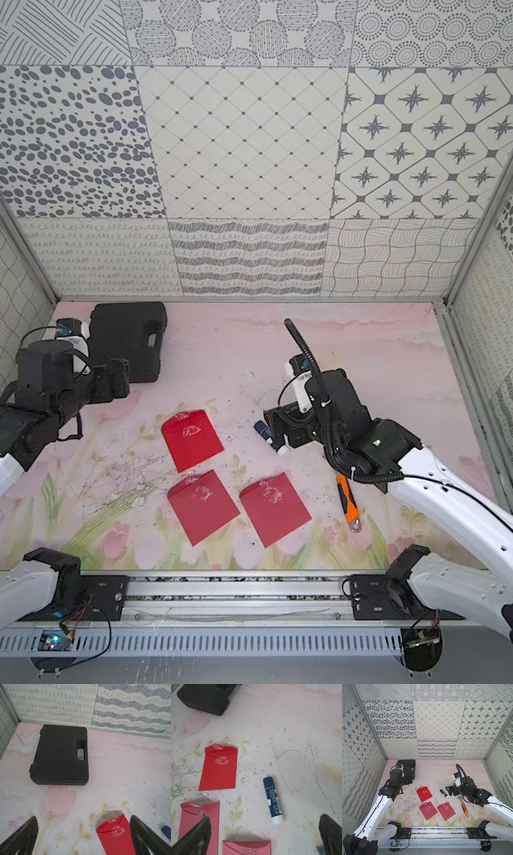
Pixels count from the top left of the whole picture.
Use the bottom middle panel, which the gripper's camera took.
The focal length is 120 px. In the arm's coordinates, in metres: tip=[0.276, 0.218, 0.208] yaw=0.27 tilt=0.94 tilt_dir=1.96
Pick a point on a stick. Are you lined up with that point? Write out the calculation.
Stick: pixel (273, 800)
Where the gripper would land if lowered straight down: (277, 820)
Gap right in the picture ≈ -0.008 m
Gap up in the picture ≈ 0.039 m
Picture right, in the arm's axes = (cos(yaw), sin(yaw)) = (cos(0.27), sin(0.27)) = (0.964, 0.267)
Picture up, in the arm's axes = (-sin(yaw), cos(yaw)) = (-0.267, 0.964)
Move = gap right * picture right + gap up * picture up = -0.008 * (0.964, 0.267) + 0.039 * (-0.267, 0.964) = (-0.018, 0.035) m
Goal = tip + move = (0.276, 0.218) + (-0.018, 0.035) = (0.258, 0.253) m
Length of the move = sqrt((-0.018)^2 + 0.035^2) = 0.039 m
Lined up (within 0.02 m)? 0.039 >= 0.02, so no
